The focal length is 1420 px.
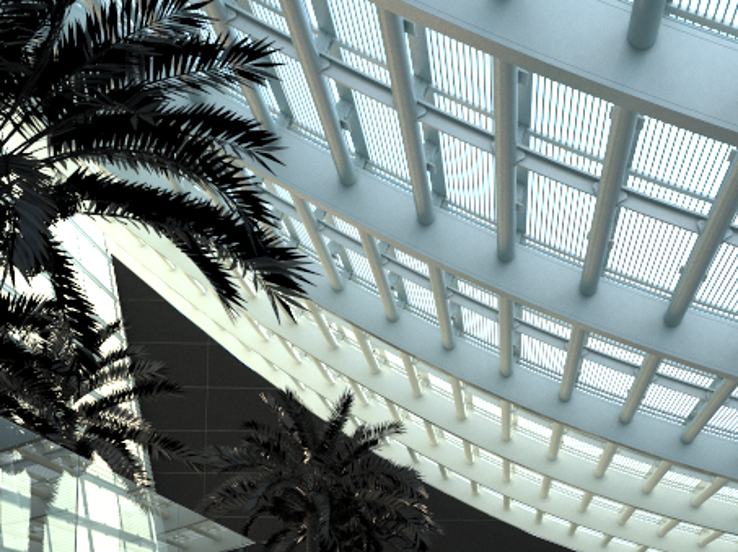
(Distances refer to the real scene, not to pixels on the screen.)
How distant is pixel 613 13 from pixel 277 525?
31751 millimetres

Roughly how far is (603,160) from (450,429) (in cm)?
1612

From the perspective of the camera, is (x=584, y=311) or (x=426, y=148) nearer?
(x=426, y=148)

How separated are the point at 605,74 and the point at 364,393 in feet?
81.8

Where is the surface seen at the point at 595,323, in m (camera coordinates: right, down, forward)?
(2.41, 0.50, 15.36)

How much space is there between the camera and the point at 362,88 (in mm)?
13138

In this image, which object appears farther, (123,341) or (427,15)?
(123,341)

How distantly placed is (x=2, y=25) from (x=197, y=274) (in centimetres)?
1861

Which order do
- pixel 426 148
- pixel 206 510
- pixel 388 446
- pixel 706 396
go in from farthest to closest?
pixel 388 446, pixel 206 510, pixel 706 396, pixel 426 148

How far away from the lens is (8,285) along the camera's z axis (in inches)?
1239

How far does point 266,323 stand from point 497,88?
17490 mm

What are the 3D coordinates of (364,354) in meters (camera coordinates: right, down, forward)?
(-0.09, 1.42, 26.29)

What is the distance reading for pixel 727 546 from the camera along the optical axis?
3223 centimetres

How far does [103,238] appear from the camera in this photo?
42.1 meters

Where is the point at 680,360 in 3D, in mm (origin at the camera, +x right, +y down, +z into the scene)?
(3317, 887, 15251)

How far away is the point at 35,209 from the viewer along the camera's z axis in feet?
29.5

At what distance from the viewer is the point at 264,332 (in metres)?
34.1

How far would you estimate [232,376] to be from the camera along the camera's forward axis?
41.2m

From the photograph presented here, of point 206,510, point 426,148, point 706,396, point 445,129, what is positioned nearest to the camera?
point 445,129

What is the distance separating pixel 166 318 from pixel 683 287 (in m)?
29.4

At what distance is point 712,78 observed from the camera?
9.52m

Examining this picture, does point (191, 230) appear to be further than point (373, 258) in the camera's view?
No

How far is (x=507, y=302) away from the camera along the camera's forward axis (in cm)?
1723
